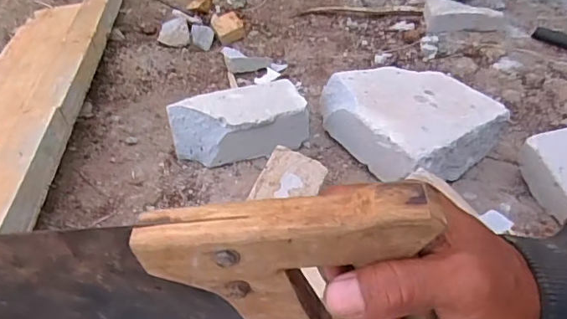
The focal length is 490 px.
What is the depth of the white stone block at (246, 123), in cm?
74.8
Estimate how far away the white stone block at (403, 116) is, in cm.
75.3
